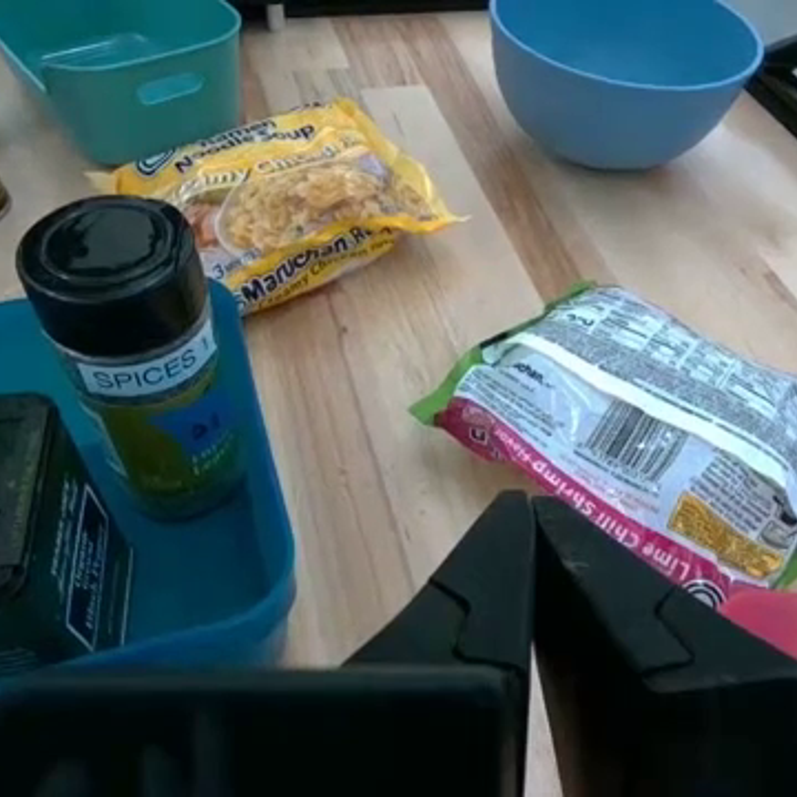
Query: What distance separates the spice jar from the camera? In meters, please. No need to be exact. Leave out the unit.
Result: 0.18
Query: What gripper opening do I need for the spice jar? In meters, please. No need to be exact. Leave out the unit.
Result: 0.04
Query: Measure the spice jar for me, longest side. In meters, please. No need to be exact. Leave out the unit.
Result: 0.11
